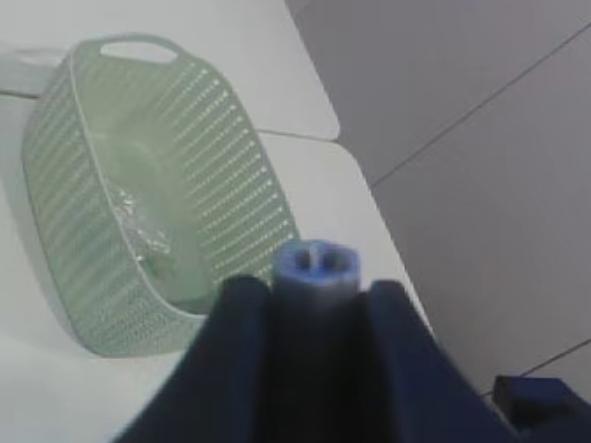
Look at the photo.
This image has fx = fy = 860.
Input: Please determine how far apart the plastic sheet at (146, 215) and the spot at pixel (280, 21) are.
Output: 44.5cm
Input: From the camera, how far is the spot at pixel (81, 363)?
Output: 55.6cm
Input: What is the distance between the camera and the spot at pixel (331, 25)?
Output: 165.9cm
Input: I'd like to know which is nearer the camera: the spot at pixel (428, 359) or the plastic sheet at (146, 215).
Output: The spot at pixel (428, 359)
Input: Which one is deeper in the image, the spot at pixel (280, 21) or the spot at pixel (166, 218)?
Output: The spot at pixel (280, 21)
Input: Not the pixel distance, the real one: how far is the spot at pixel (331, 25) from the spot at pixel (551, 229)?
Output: 58.9cm
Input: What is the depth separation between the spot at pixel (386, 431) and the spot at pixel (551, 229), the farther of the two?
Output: 127.6cm
